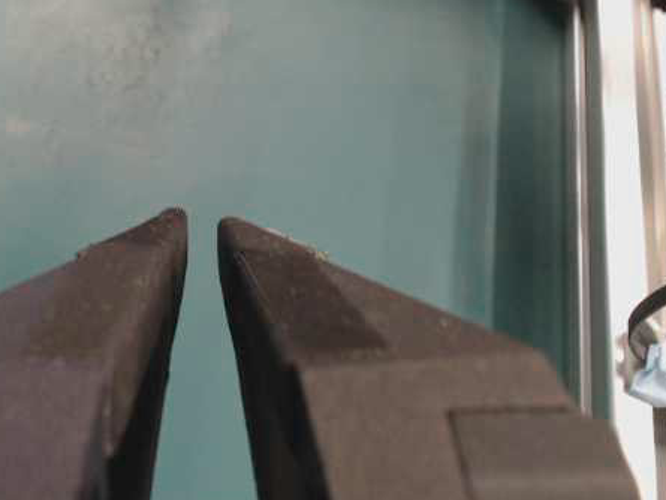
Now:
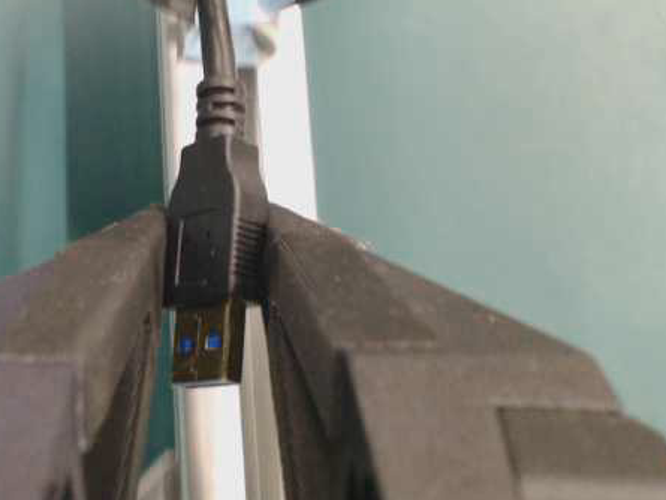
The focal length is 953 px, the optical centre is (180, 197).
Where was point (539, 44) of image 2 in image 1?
out of view
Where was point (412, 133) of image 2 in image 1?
out of view
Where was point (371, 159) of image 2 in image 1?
out of view
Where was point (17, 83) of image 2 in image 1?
hidden
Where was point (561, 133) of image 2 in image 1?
out of view
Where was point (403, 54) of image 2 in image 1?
out of view
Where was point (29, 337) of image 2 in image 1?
on the gripper
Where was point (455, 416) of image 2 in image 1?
on the gripper
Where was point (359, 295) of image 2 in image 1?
on the gripper
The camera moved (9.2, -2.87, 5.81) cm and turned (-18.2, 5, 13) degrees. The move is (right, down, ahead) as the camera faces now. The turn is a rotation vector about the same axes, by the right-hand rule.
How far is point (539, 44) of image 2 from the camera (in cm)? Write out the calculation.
Match in image 1: out of view, so can't triangulate
Depth by eye ≈ 23.0 cm
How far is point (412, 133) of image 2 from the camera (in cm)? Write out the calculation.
Match in image 1: out of view, so can't triangulate
Depth by eye ≈ 22.2 cm
